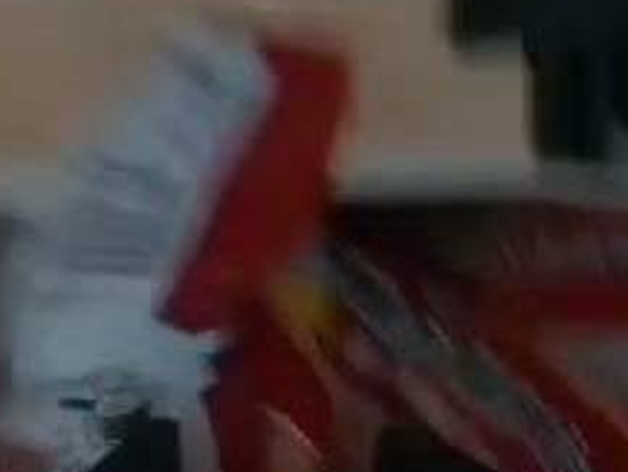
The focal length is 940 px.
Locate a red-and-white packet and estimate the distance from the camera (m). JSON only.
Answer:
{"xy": [244, 178], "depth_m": 0.148}

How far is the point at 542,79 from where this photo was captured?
0.26m

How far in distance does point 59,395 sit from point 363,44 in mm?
145

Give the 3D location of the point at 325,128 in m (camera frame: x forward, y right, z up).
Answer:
(0.160, 0.001, 0.018)

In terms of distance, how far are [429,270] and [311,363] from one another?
4.5 cm

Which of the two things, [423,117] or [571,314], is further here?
[423,117]

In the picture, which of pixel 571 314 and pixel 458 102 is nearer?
pixel 571 314

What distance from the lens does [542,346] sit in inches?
6.63

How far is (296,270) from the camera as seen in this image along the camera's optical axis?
14.8 cm

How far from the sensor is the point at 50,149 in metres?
0.24

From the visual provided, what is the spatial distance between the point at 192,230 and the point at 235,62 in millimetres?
34

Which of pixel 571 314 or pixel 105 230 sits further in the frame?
pixel 571 314

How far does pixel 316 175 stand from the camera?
15.5cm

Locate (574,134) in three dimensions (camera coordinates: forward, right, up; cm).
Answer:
(26.5, 6.9, 2.7)

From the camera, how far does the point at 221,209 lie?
0.14 meters

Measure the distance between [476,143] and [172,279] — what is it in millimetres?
143

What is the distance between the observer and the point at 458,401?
15.0 cm

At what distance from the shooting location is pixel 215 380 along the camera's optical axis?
0.13m
